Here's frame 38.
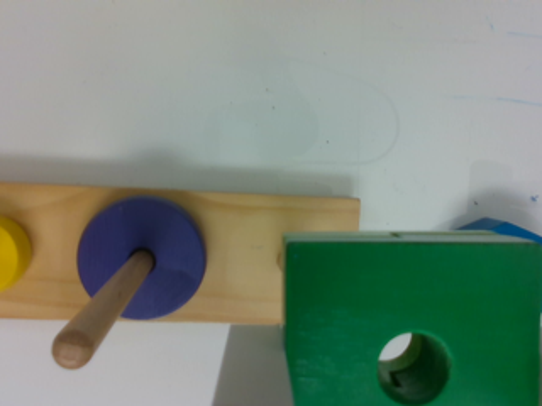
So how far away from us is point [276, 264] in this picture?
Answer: I'd say 34.0 centimetres.
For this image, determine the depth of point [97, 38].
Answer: It's 34.0 centimetres away.
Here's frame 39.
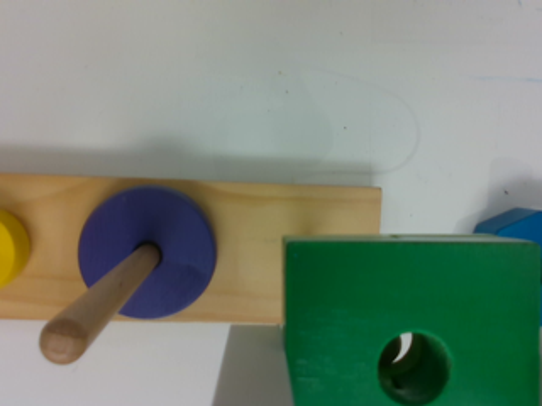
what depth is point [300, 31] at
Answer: Approximately 32.8 centimetres.
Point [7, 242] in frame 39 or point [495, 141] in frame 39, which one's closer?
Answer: It's point [7, 242] in frame 39.
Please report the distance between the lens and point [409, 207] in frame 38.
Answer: About 36.5 centimetres from the camera.
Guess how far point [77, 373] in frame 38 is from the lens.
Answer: The camera is 35.6 centimetres from point [77, 373] in frame 38.
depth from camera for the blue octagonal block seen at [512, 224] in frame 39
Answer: 32.0 centimetres or so.
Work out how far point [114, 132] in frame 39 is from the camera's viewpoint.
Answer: Close to 32.5 centimetres.
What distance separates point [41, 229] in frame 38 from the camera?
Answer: Its depth is about 32.6 centimetres.
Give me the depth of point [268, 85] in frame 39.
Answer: Roughly 32.9 centimetres.
